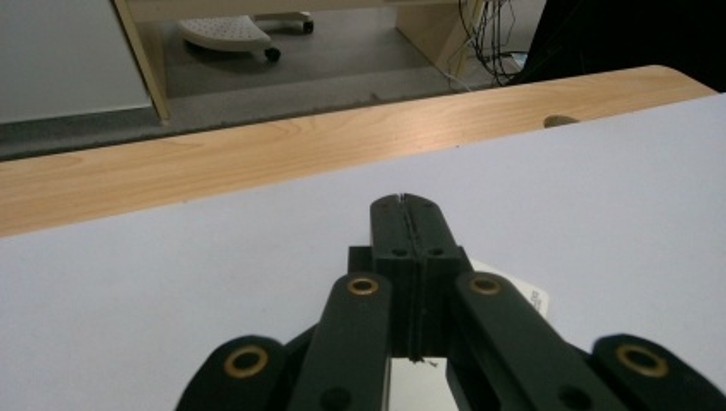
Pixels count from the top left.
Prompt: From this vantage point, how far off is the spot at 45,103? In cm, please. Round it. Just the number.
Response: 113

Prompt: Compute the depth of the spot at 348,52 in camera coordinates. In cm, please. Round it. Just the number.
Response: 179

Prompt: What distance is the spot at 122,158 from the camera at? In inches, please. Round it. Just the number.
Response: 11

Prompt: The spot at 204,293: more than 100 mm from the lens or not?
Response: yes

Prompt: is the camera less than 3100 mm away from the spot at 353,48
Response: yes

